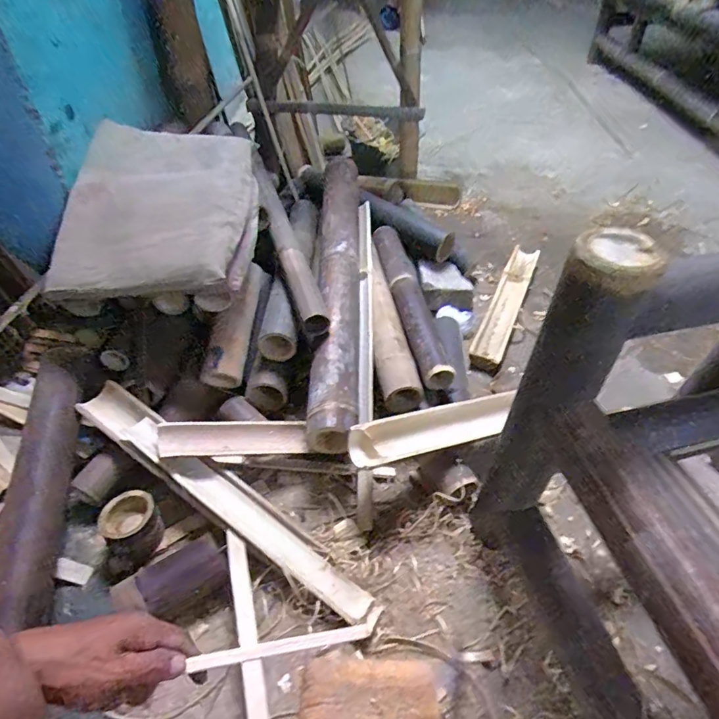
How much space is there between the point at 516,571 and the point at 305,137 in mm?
1257

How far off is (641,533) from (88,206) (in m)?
0.91

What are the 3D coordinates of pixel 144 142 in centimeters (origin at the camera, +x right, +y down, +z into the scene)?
(-40.0, -40.3, 87.6)

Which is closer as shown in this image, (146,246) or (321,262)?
(146,246)

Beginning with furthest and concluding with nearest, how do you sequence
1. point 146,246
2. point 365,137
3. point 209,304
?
1. point 365,137
2. point 209,304
3. point 146,246

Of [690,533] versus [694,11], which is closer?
[690,533]

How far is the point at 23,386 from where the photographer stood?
0.80m

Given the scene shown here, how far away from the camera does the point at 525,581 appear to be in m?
0.66

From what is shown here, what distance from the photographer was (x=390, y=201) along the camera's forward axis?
1207 millimetres

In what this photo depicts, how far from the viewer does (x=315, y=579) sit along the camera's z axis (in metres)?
0.65

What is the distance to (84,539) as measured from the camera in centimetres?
69.0

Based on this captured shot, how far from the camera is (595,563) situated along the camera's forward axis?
706 millimetres

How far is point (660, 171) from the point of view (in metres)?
1.61

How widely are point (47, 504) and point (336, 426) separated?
42.7 centimetres

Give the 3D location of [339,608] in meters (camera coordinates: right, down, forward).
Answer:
(-0.027, 0.334, 0.632)

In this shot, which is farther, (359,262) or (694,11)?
(694,11)

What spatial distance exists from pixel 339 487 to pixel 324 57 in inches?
84.24

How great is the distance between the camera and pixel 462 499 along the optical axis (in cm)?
72.5

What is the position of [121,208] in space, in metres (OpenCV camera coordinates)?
(-0.408, -0.259, 0.809)

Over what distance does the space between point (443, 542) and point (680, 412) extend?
37.8 centimetres

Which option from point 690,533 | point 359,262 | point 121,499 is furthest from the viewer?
point 359,262

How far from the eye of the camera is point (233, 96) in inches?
47.66

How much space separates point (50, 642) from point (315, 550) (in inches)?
14.56
